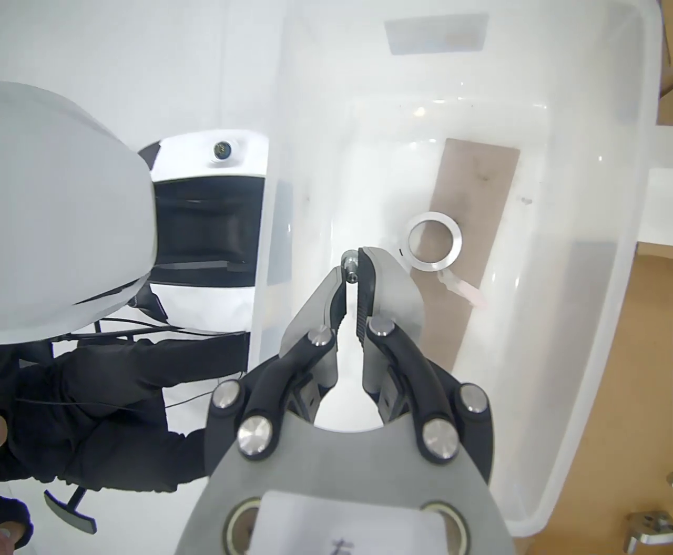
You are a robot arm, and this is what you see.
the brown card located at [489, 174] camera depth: 0.207 metres
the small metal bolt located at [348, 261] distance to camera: 0.128 metres
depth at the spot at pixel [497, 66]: 0.180 metres
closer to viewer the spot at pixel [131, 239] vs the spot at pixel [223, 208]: the spot at pixel [131, 239]
